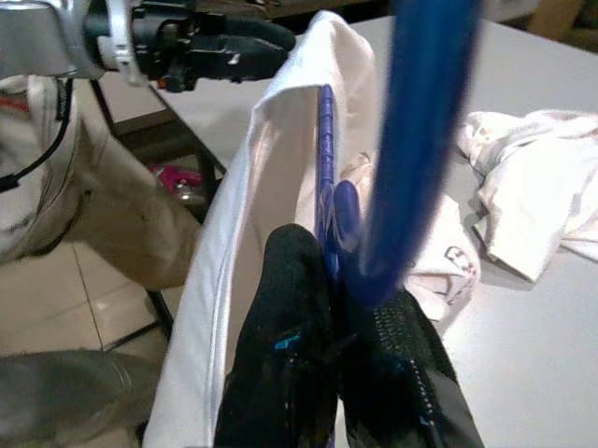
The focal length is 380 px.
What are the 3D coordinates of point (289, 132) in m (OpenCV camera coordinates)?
(-0.004, -0.038, 0.162)

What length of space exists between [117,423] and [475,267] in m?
0.480

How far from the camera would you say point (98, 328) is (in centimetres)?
104.3

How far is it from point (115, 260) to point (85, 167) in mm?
204

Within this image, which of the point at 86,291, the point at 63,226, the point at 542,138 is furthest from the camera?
the point at 86,291

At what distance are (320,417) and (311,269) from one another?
0.026 metres

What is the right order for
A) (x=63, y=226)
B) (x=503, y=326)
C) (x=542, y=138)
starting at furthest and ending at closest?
(x=63, y=226), (x=542, y=138), (x=503, y=326)

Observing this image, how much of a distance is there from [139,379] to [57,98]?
369mm

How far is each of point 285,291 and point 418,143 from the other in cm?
3.5

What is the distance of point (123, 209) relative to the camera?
56.5 cm

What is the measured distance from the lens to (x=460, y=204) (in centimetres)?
38.1

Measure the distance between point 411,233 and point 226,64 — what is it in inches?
9.75

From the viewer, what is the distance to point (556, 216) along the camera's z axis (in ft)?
1.094

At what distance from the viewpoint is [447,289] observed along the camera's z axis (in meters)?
0.281

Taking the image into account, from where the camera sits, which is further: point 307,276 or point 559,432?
point 559,432

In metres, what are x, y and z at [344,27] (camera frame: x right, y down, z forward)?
(0.025, -0.104, 0.200)

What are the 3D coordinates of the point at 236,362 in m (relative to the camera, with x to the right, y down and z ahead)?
(-0.010, 0.024, 0.063)

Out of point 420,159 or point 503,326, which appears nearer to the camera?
point 420,159

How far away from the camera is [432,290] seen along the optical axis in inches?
11.04

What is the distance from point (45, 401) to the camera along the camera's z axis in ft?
1.290

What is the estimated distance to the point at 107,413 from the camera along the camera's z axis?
46.0 centimetres

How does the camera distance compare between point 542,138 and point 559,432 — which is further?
point 542,138

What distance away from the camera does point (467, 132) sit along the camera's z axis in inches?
17.64
